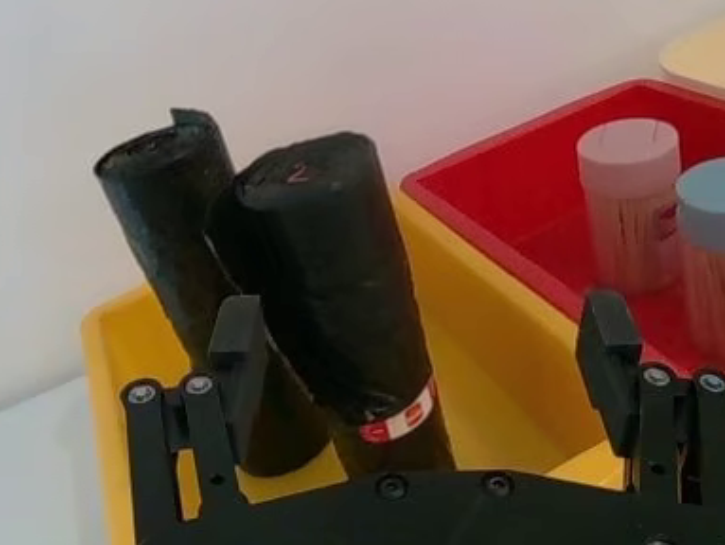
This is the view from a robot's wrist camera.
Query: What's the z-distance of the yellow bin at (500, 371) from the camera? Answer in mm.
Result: 357
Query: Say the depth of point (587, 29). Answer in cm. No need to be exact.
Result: 53
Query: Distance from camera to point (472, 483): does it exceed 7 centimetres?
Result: yes
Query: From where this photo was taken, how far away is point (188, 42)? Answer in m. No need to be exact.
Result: 0.42
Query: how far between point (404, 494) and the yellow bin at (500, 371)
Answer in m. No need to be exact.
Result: 0.25
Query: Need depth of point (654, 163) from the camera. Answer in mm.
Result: 349
